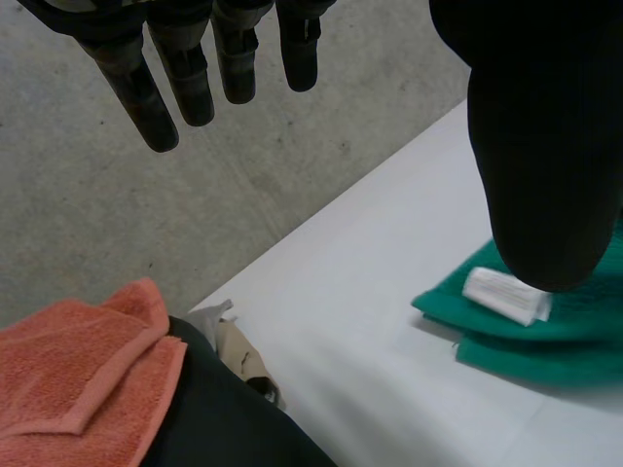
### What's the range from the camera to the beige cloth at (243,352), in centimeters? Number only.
34.0

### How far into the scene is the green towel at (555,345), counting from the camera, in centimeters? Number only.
23.1

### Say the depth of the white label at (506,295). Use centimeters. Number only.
25.9

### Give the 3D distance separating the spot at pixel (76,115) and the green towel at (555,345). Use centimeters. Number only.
64.2

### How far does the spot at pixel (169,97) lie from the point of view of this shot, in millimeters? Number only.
611

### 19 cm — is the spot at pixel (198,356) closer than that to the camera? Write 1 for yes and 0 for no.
0

